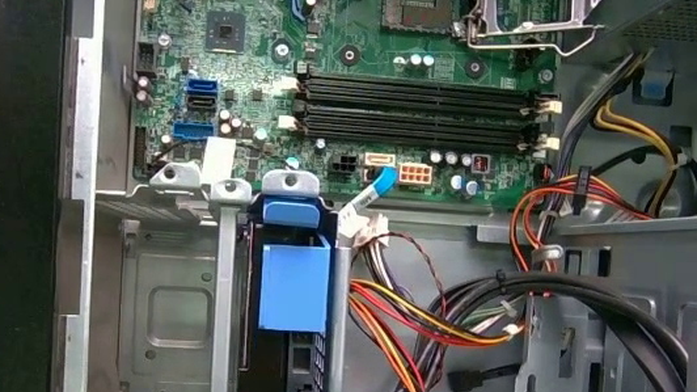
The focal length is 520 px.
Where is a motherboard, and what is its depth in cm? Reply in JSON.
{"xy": [325, 58], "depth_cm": 29.7}
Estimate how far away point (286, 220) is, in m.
0.153
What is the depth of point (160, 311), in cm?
30.9
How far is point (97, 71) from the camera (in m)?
0.143
